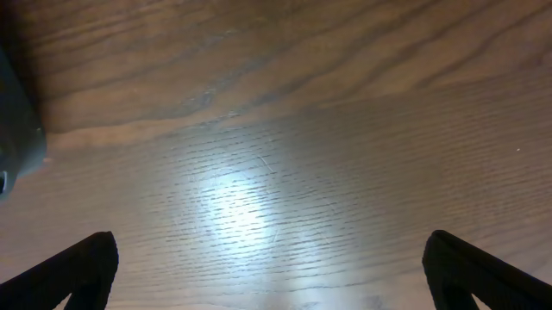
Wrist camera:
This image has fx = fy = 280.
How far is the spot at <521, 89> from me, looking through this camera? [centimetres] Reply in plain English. Looks like 18.5 cm.
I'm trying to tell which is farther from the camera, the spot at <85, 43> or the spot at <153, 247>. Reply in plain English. The spot at <153, 247>, I'd say.
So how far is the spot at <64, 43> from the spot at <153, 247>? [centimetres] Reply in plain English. roughly 17.7 cm
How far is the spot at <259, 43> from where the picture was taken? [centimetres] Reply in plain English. Roughly 18.7 cm.
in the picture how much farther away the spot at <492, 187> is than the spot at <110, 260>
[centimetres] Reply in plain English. I'd say 12.2 cm.
